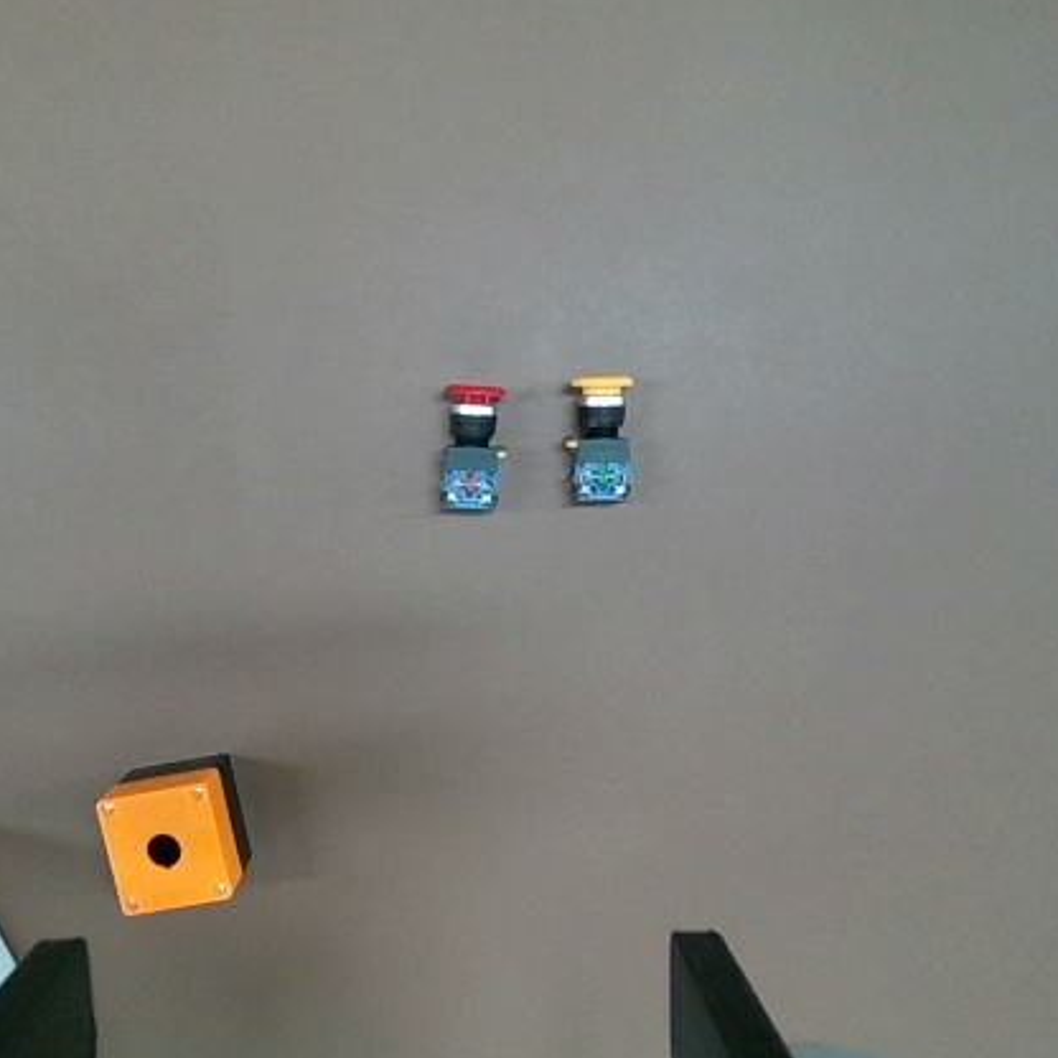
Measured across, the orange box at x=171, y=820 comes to 3.3 in.
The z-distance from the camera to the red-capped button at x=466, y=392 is 23.8 in.
